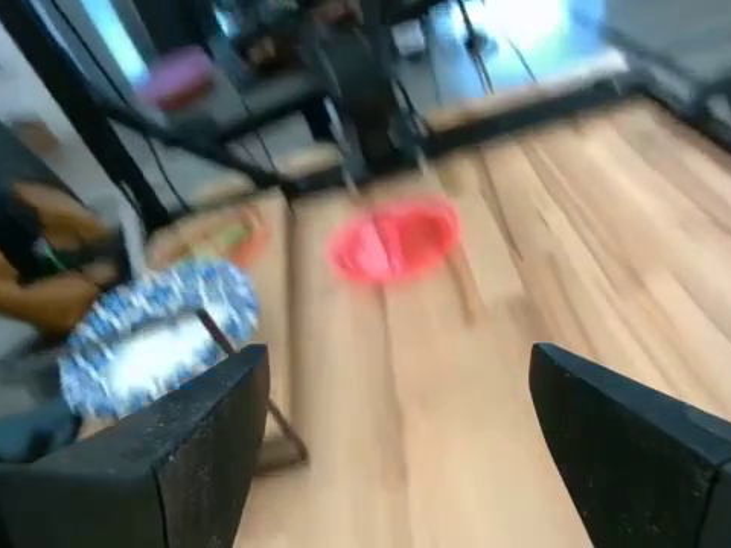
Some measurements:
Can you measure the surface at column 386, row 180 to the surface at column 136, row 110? 35.7 cm
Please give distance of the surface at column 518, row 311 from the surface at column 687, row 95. 36.7 cm
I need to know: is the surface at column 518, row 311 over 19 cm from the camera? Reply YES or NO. YES
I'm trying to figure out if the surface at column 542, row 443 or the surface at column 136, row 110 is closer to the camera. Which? The surface at column 542, row 443
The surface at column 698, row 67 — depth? 237.4 cm
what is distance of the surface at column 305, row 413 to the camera 43.5 cm
